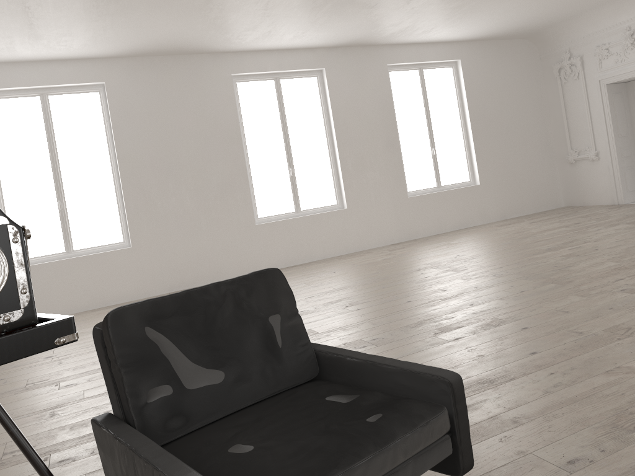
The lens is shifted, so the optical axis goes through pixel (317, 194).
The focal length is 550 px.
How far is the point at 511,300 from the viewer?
4.95m

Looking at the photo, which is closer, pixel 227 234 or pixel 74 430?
pixel 74 430

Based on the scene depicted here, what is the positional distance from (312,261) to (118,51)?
4.71 m

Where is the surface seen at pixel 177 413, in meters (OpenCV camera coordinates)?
(-0.50, 0.78, 1.96)

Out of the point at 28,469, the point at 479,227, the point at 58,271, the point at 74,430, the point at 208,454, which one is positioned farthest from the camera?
the point at 479,227

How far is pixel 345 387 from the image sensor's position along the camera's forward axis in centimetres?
214

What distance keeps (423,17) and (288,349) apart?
7.96 m

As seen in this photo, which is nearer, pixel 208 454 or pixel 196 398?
pixel 208 454

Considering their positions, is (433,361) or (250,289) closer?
(250,289)

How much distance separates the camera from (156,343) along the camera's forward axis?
201 cm

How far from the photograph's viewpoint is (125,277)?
336 inches

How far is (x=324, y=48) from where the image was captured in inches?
399

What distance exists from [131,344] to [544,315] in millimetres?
3461

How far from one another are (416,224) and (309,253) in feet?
7.66

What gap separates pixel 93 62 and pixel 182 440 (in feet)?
25.7

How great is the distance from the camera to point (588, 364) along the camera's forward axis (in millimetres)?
3246

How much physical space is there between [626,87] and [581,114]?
96 cm

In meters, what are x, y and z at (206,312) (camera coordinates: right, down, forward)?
(-0.44, 0.47, 2.18)

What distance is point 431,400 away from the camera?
74.7 inches

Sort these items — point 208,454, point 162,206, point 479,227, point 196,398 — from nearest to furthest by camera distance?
point 208,454 < point 196,398 < point 162,206 < point 479,227

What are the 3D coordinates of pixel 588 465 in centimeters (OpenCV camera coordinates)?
(110, 110, 222)

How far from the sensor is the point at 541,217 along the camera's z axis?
10.9 m

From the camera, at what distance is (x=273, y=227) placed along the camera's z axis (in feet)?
31.3
